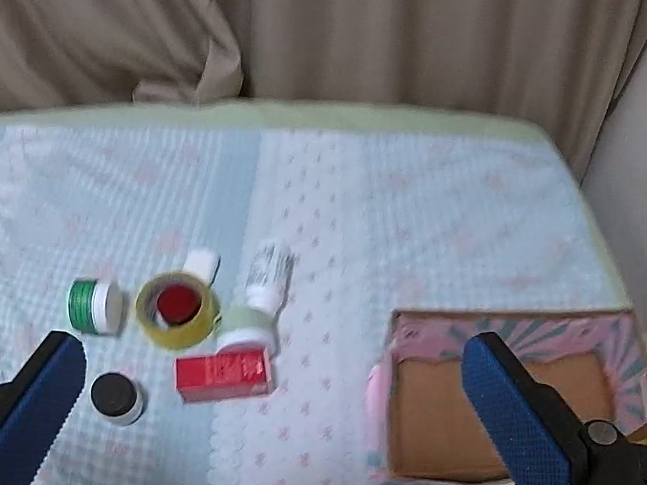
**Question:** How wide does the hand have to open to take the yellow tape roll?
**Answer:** 10.0 cm

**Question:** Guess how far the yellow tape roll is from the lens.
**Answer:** 51.7 cm

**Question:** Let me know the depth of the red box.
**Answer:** 46.7 cm

